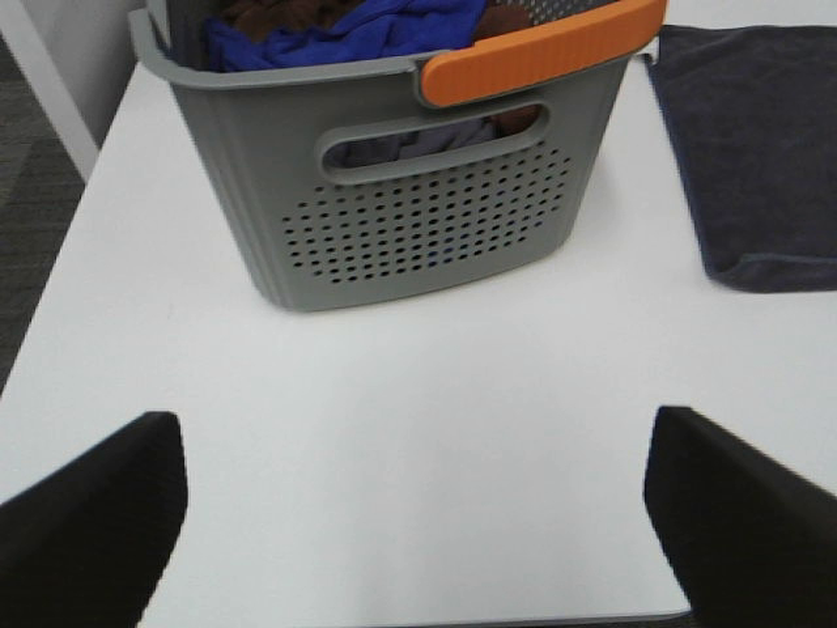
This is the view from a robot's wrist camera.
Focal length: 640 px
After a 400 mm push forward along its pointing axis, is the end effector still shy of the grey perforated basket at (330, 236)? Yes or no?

no

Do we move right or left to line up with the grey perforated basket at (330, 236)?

left

